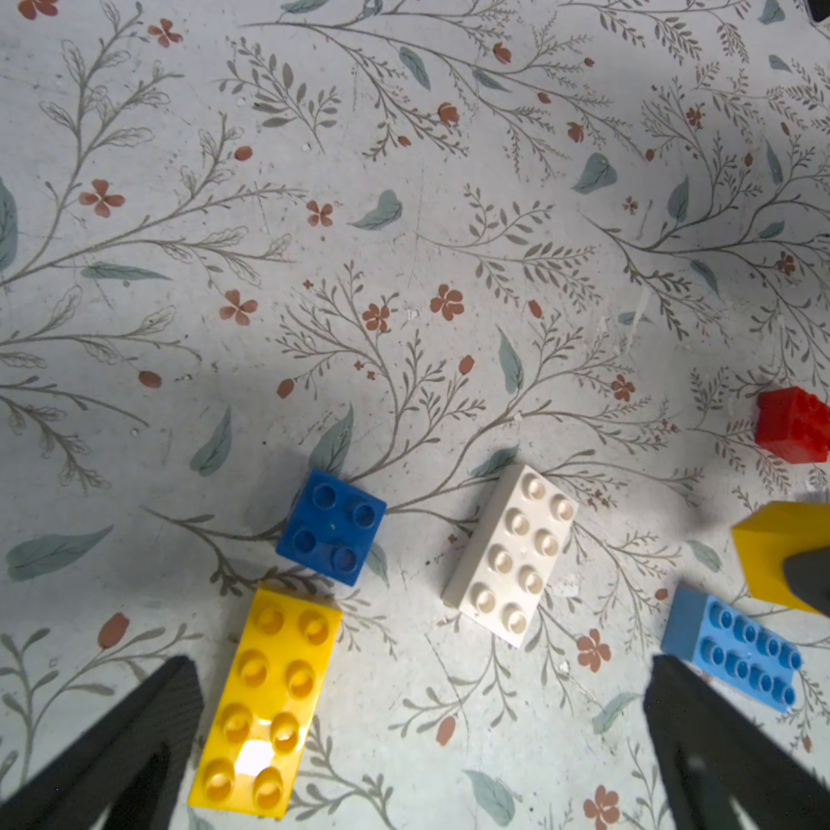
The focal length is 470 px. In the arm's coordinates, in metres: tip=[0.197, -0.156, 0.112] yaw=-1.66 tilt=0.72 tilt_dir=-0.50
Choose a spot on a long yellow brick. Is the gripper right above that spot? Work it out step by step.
Long yellow brick: pixel (266, 703)
Where the gripper would land: (335, 594)
Offset right in the image ≈ -0.025 m
Offset up in the image ≈ -0.029 m
Image right, in the arm's axes = (cos(yaw), sin(yaw)) = (cos(-1.66), sin(-1.66)) = (-0.089, -0.996)
Image up, in the arm's axes = (-sin(yaw), cos(yaw)) = (0.996, -0.089)
Move = offset right × image right + offset up × image up = -0.025 × (-0.089, -0.996) + (-0.029) × (0.996, -0.089) = (-0.027, 0.027) m
Goal = tip + move = (0.197, -0.156) + (-0.027, 0.027) = (0.170, -0.129) m
Distance to move = √((-0.027)² + 0.027²) = 0.038 m
Lined up (within 0.02 m)? 0.038 ≥ 0.02, so no
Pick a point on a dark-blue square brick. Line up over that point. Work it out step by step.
Dark-blue square brick: pixel (329, 525)
Where the gripper would land: (335, 594)
Offset right in the image ≈ -0.006 m
Offset up in the image ≈ 0.027 m
Image right, in the arm's axes = (cos(yaw), sin(yaw)) = (cos(-1.66), sin(-1.66)) = (-0.089, -0.996)
Image up, in the arm's axes = (-sin(yaw), cos(yaw)) = (0.996, -0.089)
Move = offset right × image right + offset up × image up = -0.006 × (-0.089, -0.996) + 0.027 × (0.996, -0.089) = (0.027, 0.004) m
Goal = tip + move = (0.197, -0.156) + (0.027, 0.004) = (0.224, -0.152) m
Distance to move = √(0.027² + 0.004²) = 0.027 m
Lined up already (within 0.02 m)? 0.027 ≥ 0.02, so no
